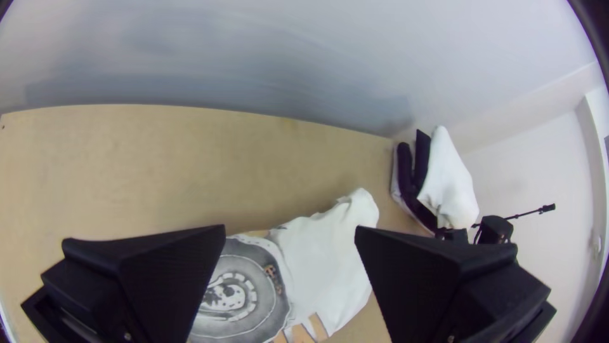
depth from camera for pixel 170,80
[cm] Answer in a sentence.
Pixel 170,80 lies at roughly 38.4 centimetres from the camera.
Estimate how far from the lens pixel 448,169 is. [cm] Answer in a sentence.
Pixel 448,169 sits 43.9 centimetres from the camera.
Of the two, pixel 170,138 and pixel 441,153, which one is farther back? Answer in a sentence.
Ranking pixel 170,138 and pixel 441,153 by depth, the farther comes out as pixel 441,153.
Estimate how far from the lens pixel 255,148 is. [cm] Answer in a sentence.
The camera is separated from pixel 255,148 by 34.6 centimetres.
